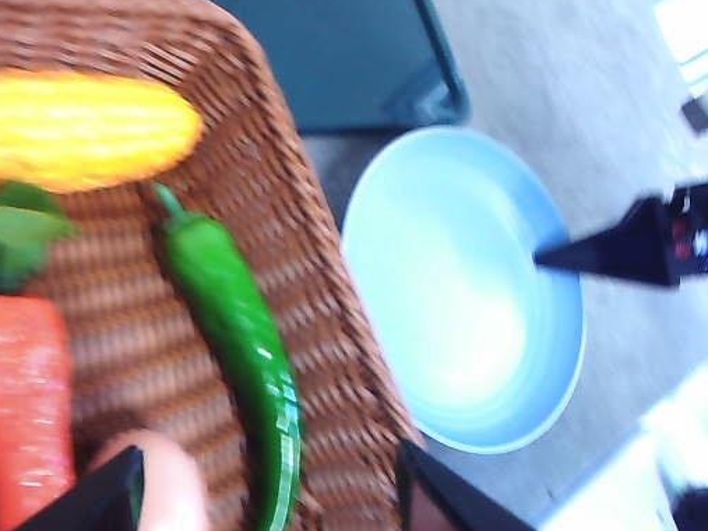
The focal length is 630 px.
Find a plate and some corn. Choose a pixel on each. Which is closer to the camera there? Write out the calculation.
Plate: at (479, 329), depth ≈ 43.6 cm
Corn: at (60, 132), depth ≈ 23.7 cm
Comparison: 23.7 < 43.6
Closer to the camera: corn
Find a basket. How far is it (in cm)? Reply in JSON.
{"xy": [147, 371], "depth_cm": 27.7}
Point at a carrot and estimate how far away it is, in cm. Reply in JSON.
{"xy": [4, 362], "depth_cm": 21.0}
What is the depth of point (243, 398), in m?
0.290
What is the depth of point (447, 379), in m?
0.402
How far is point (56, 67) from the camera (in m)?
0.274
